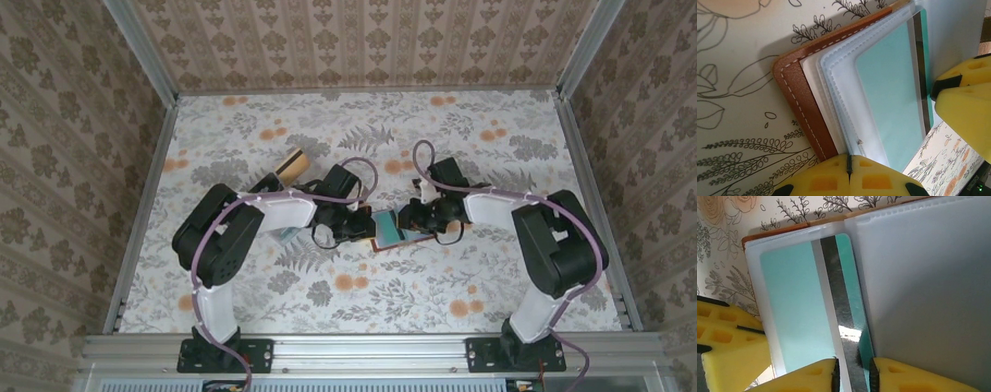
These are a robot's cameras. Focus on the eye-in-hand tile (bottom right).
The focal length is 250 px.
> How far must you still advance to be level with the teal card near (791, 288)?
3.2 centimetres
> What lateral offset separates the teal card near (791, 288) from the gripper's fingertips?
left: 2.9 centimetres
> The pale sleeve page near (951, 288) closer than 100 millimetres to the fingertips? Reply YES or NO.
YES
